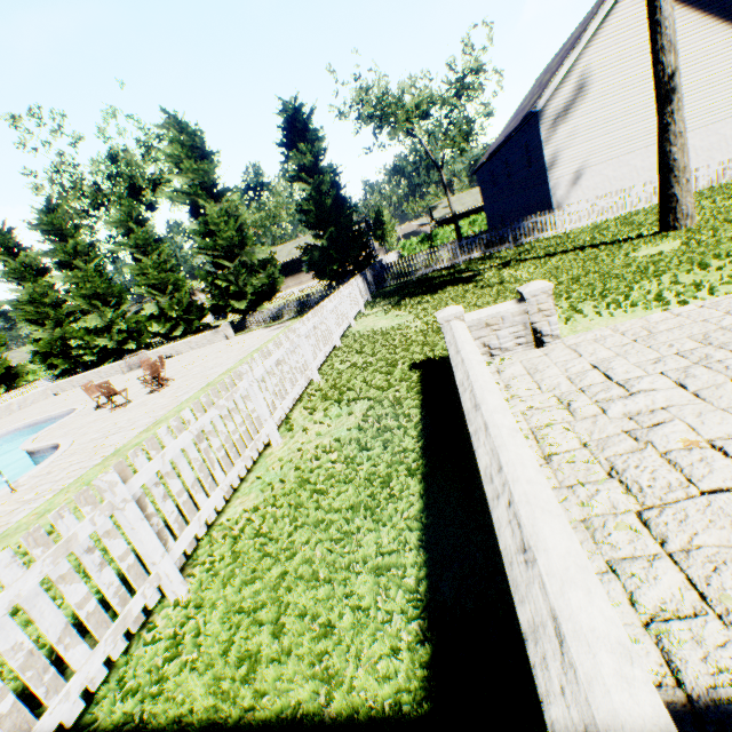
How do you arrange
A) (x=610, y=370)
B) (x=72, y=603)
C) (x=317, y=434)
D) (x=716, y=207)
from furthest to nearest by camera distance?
(x=716, y=207), (x=317, y=434), (x=610, y=370), (x=72, y=603)

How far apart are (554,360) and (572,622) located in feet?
15.0

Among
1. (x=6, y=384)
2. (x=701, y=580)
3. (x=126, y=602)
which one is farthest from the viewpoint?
(x=6, y=384)

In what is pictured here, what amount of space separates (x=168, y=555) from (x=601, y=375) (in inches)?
203

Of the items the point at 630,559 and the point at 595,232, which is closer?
the point at 630,559

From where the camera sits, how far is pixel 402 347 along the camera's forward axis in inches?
338

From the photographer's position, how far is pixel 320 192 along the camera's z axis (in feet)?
74.9

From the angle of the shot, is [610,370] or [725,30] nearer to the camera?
[610,370]

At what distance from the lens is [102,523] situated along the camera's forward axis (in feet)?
9.82

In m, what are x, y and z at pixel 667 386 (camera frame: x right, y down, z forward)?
(3.23, 0.21, 3.92)

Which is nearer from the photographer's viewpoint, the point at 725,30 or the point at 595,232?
the point at 595,232

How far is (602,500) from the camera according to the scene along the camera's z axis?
2846 millimetres

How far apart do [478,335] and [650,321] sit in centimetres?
248

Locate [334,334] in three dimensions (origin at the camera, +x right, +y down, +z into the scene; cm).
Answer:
(-92, -92, 1072)

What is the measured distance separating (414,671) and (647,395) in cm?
353

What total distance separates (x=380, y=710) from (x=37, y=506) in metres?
7.78

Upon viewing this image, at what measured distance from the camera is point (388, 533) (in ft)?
10.7

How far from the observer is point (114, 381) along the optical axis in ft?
72.4

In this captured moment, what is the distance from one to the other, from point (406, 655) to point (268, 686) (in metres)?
0.93

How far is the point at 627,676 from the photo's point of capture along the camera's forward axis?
1198 mm

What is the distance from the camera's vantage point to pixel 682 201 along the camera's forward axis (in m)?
10.2

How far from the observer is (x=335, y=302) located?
1177cm

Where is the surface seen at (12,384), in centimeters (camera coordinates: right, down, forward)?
(-2873, 153, 2970)
